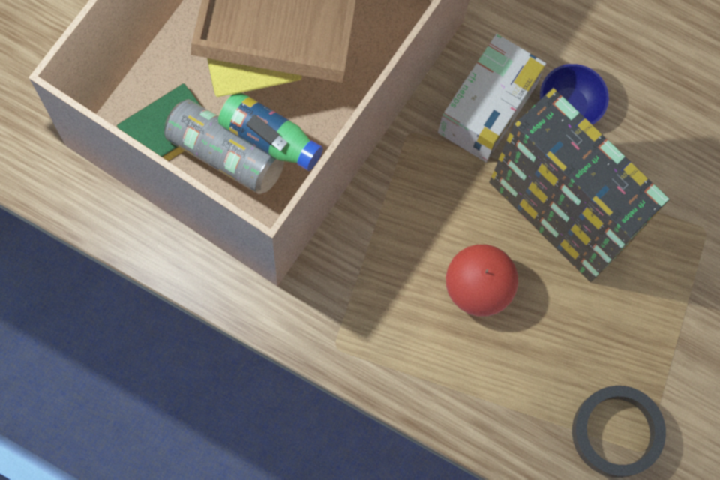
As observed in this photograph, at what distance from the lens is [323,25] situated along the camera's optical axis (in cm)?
147.5

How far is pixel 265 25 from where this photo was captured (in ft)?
4.798

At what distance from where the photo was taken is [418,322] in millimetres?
1566

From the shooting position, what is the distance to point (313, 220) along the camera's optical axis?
1525mm

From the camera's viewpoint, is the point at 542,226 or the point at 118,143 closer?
the point at 118,143

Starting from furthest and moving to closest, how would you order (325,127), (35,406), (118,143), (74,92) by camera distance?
(35,406) > (325,127) > (74,92) > (118,143)

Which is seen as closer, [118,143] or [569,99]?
[118,143]

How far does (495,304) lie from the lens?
1515 mm

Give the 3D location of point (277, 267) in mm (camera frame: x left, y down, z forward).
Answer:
(90, 30, 1491)

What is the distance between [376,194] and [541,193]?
0.207 m

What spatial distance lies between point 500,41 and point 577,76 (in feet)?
0.376

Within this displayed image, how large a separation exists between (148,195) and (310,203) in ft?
0.737

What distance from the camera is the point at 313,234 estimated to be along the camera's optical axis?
158.8cm

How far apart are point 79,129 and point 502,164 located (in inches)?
18.32

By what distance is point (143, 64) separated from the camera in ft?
5.350

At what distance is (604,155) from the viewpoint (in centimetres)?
140.6

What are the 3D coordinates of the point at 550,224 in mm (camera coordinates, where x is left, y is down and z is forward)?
(-215, -17, 1548)
